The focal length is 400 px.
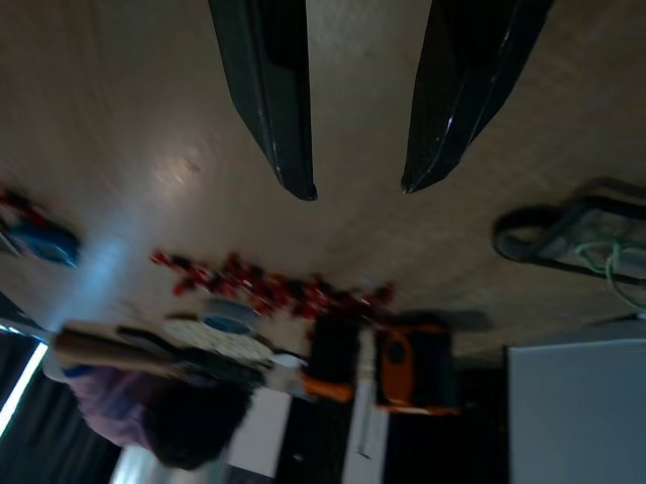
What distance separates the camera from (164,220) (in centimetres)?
35.7

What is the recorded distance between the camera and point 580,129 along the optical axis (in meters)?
0.193

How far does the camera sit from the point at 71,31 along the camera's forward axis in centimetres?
19.8

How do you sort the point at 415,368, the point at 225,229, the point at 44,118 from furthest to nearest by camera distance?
the point at 415,368 > the point at 225,229 > the point at 44,118

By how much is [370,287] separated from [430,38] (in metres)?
0.326

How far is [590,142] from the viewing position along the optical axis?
19.9 cm

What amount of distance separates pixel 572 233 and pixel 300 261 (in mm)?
217

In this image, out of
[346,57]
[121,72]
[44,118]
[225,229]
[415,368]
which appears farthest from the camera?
[415,368]

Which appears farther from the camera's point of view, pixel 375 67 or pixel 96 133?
pixel 96 133

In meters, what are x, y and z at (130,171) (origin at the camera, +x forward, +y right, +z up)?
(0.299, -0.143, 0.057)

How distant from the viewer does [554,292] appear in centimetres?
34.0

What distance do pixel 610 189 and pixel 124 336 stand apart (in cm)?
82.0

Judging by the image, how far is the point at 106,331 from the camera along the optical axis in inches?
33.90

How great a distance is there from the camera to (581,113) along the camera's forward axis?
0.185 metres

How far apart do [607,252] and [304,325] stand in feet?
1.181

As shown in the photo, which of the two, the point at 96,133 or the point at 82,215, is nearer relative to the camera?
the point at 96,133

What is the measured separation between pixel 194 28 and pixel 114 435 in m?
1.141

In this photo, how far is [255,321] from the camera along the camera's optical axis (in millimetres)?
551

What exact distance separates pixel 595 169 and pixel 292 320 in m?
0.391

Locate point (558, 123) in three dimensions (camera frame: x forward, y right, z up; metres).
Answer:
(0.192, 0.109, 0.059)

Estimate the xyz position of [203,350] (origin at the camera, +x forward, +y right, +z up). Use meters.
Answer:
(0.829, -0.247, -0.205)

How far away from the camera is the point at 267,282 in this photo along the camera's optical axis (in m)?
0.432
